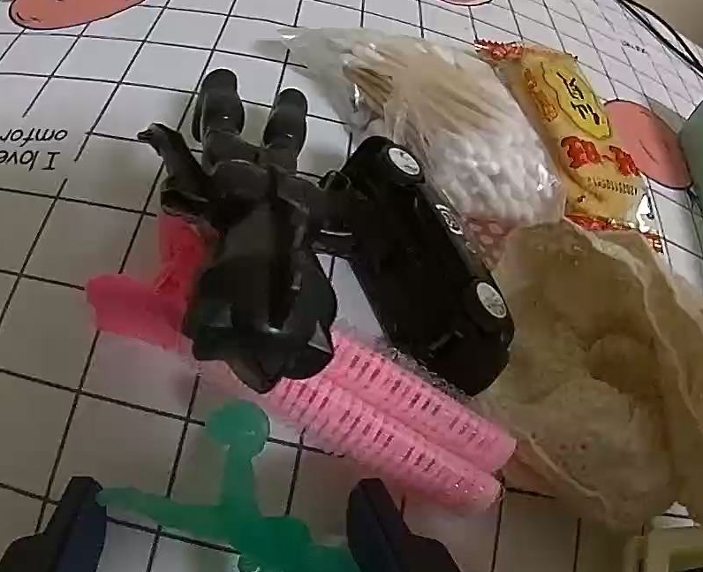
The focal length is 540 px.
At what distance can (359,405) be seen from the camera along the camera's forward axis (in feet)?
0.377

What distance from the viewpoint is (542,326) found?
5.91 inches

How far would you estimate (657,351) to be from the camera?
0.126 m

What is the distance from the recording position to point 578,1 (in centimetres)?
33.0

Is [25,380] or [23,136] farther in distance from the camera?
[23,136]

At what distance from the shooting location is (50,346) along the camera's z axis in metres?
0.127

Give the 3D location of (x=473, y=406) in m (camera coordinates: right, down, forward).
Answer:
(0.032, 0.029, 0.133)

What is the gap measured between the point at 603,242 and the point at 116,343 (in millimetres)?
136

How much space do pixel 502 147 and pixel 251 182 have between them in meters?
0.095

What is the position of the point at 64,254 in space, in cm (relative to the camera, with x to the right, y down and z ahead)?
(-8.2, -1.1, 14.1)

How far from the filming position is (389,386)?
0.382ft

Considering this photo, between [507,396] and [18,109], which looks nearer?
[507,396]

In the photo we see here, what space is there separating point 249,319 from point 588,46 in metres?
0.307

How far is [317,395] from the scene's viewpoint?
113mm

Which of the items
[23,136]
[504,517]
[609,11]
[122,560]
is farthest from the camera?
[609,11]

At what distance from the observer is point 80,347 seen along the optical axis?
129 mm

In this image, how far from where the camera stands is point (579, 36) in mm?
294

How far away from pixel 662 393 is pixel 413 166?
0.089 m

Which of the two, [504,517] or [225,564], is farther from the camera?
[504,517]

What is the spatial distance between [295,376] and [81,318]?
73mm

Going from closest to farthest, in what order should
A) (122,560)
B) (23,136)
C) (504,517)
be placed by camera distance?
(122,560) → (504,517) → (23,136)

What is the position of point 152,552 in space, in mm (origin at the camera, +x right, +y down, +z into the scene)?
(-45, 62, 109)

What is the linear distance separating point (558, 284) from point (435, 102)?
0.226 ft
